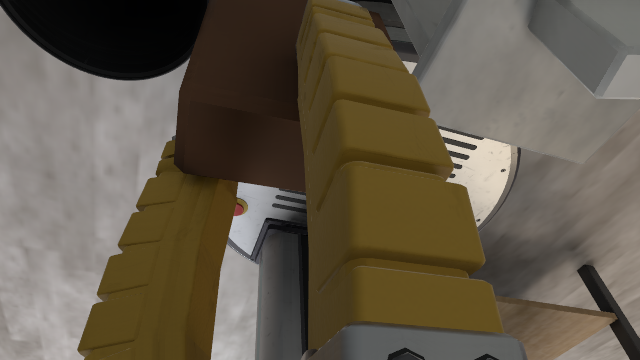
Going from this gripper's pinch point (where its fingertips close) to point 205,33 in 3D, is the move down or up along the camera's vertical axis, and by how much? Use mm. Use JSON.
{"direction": "up", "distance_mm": 26}

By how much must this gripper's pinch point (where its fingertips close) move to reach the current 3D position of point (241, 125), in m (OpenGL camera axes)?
(-0.013, -0.003, 0.032)

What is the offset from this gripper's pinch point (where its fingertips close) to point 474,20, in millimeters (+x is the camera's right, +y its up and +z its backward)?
(110, 90, -144)

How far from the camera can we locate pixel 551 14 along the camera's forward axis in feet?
0.855

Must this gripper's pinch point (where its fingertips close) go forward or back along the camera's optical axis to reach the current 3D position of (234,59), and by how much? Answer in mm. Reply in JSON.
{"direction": "back", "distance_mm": 24}

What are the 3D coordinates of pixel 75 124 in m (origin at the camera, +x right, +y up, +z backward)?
(-0.523, 0.119, -0.907)

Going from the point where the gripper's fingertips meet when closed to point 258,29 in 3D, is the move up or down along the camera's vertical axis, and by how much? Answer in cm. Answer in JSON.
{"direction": "up", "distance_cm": 3.1}

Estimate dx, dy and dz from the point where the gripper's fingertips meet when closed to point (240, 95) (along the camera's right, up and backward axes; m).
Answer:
(-0.013, 0.004, 0.035)

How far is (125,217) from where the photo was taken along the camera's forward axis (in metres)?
1.114

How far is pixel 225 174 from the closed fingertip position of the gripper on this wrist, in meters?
0.033

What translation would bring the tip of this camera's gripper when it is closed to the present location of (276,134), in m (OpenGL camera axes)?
(-0.004, -0.005, 0.029)

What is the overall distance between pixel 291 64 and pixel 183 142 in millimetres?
38

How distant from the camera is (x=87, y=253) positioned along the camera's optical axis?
3.954 feet

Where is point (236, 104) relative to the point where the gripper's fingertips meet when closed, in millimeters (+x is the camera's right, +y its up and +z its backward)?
(-14, 2, 35)

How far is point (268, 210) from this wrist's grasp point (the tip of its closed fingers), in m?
0.639

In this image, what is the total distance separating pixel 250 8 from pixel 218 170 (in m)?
0.062

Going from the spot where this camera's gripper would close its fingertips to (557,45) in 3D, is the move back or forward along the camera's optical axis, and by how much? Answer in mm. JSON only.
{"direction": "forward", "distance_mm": 115}

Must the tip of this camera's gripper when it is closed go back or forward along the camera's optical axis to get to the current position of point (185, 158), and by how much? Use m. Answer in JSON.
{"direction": "back", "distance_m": 0.026}

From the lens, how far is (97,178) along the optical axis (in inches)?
39.96

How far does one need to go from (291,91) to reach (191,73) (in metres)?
0.026
